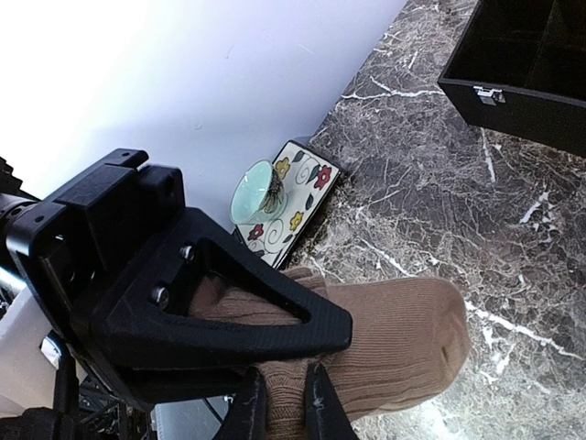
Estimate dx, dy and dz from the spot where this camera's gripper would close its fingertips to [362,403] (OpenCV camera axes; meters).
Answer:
(0.027, 0.013, 0.002)

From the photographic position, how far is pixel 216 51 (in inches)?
19.74

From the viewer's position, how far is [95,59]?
43.2 centimetres

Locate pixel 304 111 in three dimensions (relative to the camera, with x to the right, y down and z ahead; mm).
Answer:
(41, -221, 610)

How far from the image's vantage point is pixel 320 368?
0.276ft

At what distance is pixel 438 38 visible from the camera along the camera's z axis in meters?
0.398

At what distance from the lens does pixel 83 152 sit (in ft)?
1.649

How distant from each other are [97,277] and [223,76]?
525 mm

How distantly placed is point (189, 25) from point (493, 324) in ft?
1.983

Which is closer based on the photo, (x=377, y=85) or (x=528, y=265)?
(x=528, y=265)

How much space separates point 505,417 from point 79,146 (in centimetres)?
71.3

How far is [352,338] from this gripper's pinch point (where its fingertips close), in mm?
26

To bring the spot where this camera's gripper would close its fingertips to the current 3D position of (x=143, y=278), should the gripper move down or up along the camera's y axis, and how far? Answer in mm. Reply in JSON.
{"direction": "up", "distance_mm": 34}

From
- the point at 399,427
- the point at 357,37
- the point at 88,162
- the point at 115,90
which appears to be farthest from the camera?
the point at 357,37

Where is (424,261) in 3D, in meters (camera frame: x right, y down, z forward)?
(0.144, 0.042, 0.300)

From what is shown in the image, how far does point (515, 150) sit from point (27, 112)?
29.15 inches

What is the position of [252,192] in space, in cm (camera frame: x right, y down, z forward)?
(-5.6, -4.8, 54.6)

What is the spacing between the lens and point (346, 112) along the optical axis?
20.51 inches

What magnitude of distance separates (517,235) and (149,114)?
0.577 meters

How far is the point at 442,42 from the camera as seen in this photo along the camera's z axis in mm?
387

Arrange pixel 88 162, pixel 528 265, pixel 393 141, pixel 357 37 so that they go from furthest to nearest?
1. pixel 357 37
2. pixel 88 162
3. pixel 393 141
4. pixel 528 265

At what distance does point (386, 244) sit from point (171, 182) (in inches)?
11.35

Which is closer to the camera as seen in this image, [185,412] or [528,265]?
[528,265]

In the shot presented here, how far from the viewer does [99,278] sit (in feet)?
0.288

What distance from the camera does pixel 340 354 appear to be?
0.328ft

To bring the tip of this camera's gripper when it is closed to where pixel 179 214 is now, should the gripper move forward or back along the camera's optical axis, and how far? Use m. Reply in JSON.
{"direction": "forward", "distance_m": 0.027}

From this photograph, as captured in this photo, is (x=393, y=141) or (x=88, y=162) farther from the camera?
(x=88, y=162)
